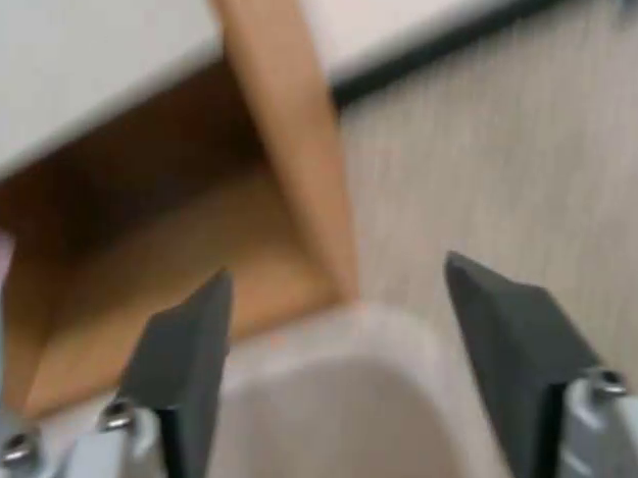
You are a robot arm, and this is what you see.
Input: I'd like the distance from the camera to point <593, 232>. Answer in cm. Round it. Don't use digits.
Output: Fifty-one centimetres.
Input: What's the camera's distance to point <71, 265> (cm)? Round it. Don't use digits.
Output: Sixty-nine centimetres.
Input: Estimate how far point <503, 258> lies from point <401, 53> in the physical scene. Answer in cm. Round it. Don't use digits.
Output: Thirty-two centimetres.
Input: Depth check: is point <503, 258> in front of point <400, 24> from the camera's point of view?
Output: Yes.
